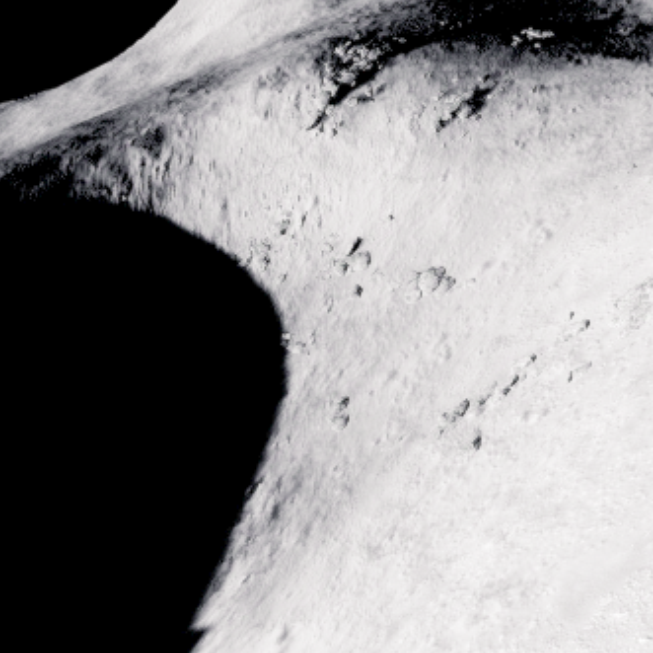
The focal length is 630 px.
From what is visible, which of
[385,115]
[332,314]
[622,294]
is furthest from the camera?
[385,115]

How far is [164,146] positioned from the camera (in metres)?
67.2

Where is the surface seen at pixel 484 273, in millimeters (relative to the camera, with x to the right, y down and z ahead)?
(8559, -2740, 34825)

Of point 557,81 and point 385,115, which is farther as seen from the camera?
point 385,115

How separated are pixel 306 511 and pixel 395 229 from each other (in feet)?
85.3

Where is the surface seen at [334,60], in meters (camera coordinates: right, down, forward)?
(0.75, -24.47, 62.42)

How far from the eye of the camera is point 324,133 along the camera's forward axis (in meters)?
57.4

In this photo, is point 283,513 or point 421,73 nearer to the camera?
point 283,513

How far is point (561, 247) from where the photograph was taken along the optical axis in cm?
2989

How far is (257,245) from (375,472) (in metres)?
34.4

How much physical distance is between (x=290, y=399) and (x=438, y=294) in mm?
10769

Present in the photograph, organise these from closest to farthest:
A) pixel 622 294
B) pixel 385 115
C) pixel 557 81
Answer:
pixel 622 294 < pixel 557 81 < pixel 385 115

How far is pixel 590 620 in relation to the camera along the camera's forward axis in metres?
6.08

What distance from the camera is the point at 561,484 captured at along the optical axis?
1124cm

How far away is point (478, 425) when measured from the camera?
69.9ft

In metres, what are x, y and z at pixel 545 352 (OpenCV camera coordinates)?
(7.70, 0.97, 22.25)

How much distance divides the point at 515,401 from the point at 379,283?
2409cm

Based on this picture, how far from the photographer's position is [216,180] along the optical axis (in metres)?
61.8

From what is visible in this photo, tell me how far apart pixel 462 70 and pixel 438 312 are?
1098 inches

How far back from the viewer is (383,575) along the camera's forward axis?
616 inches

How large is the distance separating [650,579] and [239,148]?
2368 inches

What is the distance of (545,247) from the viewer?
103ft

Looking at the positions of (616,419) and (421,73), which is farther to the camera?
(421,73)
